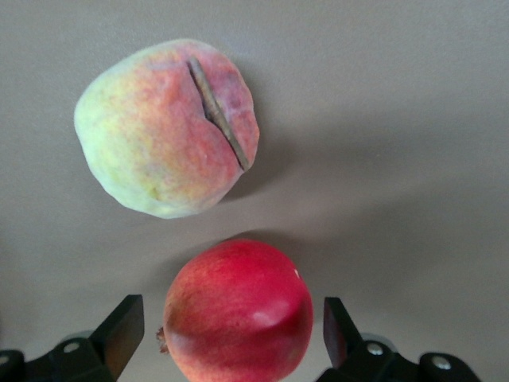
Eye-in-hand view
Judging by the wrist camera, the tool tip reaches alignment with the peach at (x=156, y=151) by moving up.
The off-center distance of the peach at (x=156, y=151) from the gripper centerline is 25 millimeters left.
Centering the tool tip on the deep red fruit calls for a sideways translation of 2 millimeters right.
